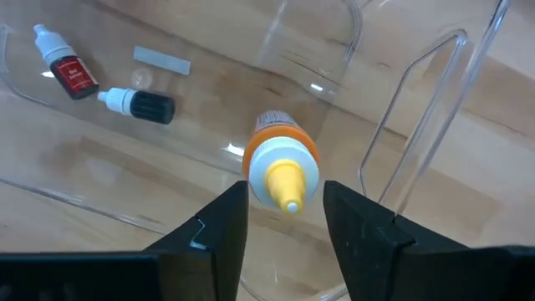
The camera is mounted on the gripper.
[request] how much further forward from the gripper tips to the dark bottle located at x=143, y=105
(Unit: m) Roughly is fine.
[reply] Around 0.08 m
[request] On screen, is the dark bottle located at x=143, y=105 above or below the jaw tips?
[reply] Above
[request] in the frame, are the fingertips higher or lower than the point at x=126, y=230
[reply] Higher
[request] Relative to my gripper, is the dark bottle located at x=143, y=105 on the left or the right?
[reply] Left
